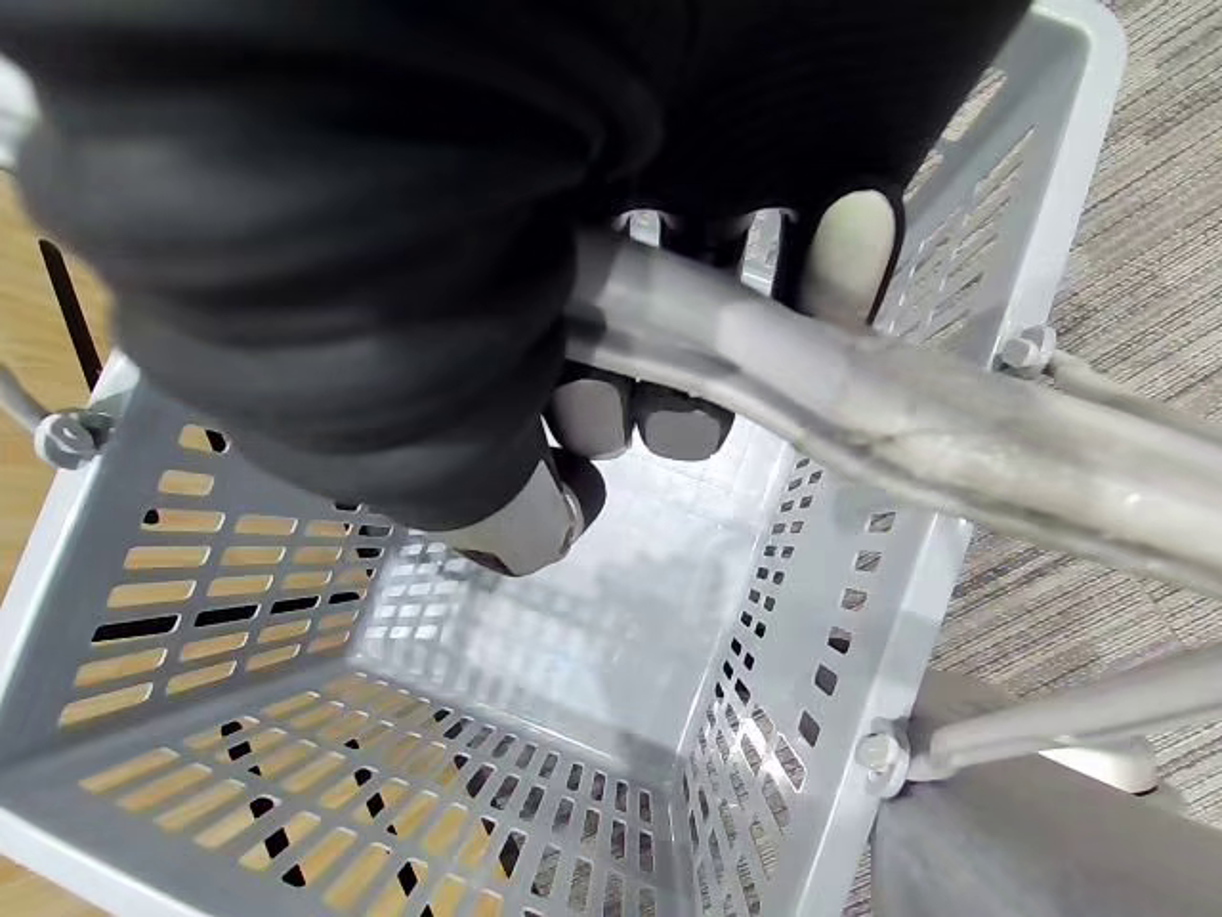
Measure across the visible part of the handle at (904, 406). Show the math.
True span ≈ 1.7 cm
Edge pixels: (879, 485), (923, 351)
Span in pixels = √((923 − 879)² + (485 − 351)²) = 141 px
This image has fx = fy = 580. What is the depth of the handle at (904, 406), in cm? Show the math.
Distance from the camera = focal length × true span ÷ span in pixels = 580 × 1.7 ÷ 141 = 7.0 cm
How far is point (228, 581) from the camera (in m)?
0.253
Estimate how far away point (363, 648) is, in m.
0.372
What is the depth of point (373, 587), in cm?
37.2
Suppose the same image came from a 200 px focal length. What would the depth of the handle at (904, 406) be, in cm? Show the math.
Distance from the camera = focal length × true span ÷ span in pixels = 200 × 1.7 ÷ 141 = 2.4 cm
